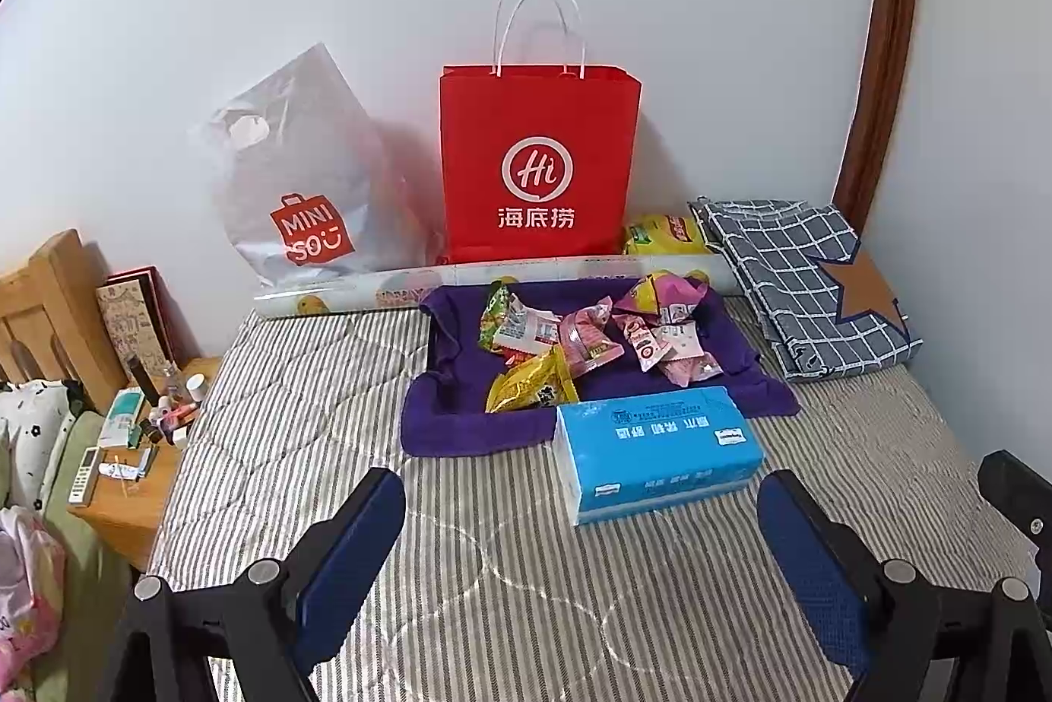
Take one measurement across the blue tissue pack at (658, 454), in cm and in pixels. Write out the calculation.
Physical span ≈ 9.3 cm
Edges: (648, 394), (668, 506)
Apparent span = √((668 - 648)² + (506 - 394)²) = 114 px
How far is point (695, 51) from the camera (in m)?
0.562
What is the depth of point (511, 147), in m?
0.503
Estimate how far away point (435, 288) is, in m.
0.521
